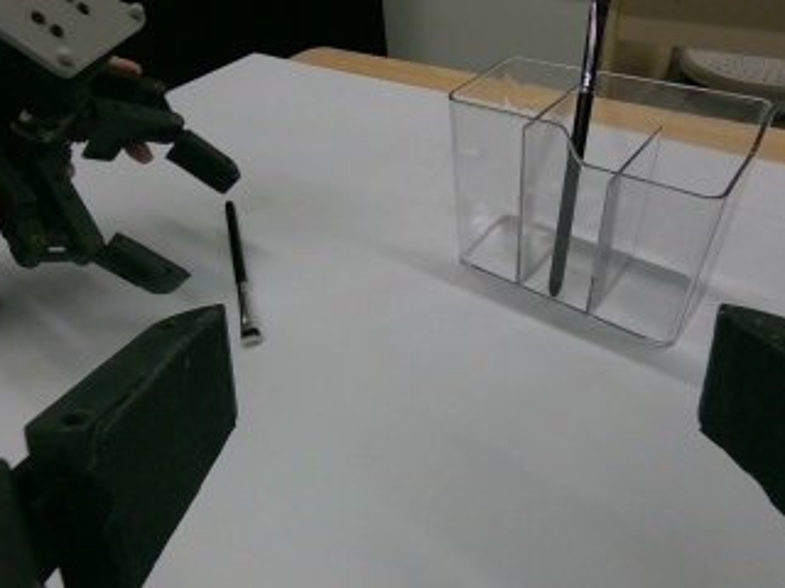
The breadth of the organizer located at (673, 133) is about 13 cm.
